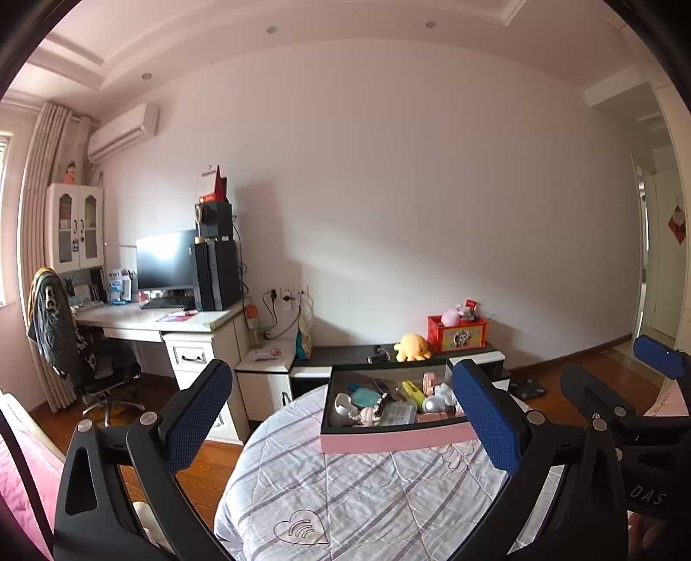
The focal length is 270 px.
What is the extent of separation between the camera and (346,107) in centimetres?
143.9

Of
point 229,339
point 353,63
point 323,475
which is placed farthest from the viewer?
point 353,63

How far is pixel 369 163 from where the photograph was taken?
1488 millimetres

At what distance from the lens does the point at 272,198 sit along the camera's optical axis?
1.527m

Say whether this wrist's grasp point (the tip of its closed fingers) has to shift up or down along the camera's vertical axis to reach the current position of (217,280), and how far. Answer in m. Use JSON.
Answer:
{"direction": "up", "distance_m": 0.057}

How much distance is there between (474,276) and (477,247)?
187 mm

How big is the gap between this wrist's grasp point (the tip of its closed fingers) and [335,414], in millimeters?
360

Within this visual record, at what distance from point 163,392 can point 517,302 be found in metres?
2.716

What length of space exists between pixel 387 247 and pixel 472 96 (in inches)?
52.42

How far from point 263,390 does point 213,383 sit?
1352 millimetres

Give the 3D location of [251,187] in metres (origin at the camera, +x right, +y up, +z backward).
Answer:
(-0.547, 0.605, -1.521)

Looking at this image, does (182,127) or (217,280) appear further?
(182,127)

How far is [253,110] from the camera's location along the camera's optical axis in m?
1.447

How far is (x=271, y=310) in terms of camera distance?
1.597 metres

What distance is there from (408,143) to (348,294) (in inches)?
40.36

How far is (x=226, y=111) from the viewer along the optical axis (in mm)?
1447

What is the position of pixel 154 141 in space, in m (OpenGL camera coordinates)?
(-1.451, 1.118, -1.480)

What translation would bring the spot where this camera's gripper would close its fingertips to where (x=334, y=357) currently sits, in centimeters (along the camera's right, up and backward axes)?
(-3.2, -37.9, -134.4)

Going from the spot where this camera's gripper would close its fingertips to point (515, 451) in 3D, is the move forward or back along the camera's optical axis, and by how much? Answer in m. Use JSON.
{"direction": "back", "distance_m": 0.074}

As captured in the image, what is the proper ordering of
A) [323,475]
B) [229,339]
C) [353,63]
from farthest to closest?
[353,63] → [229,339] → [323,475]

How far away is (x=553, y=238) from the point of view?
1.501 m

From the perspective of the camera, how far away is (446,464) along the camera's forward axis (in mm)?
320

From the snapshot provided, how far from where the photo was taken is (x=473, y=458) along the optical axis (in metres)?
0.318

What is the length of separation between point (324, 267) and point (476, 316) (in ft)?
3.260

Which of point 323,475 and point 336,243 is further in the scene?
point 336,243

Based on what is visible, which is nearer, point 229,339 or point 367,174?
point 229,339

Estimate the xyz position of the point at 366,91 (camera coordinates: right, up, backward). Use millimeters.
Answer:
(179, 1274, -1416)
